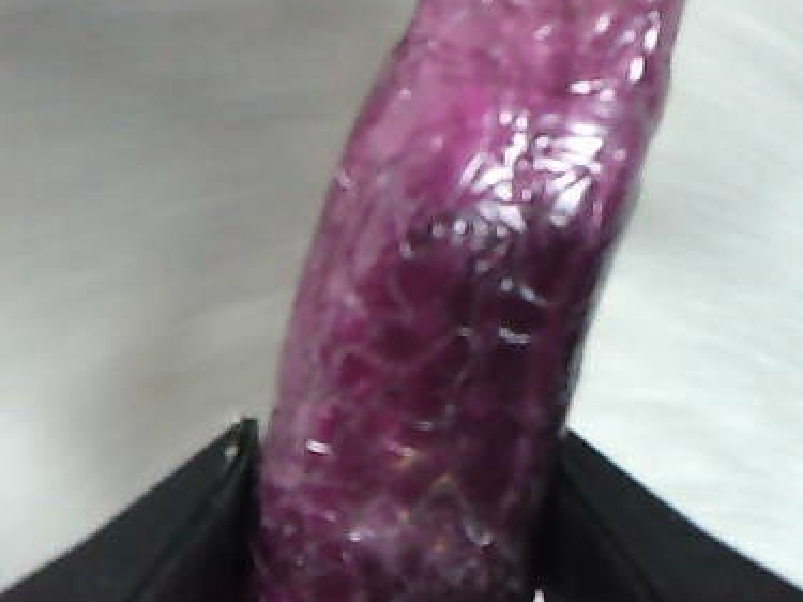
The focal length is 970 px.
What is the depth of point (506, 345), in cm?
9.6
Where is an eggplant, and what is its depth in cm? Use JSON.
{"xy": [485, 187], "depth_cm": 9.3}
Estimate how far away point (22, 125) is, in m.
0.172
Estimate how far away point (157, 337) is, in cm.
18.0
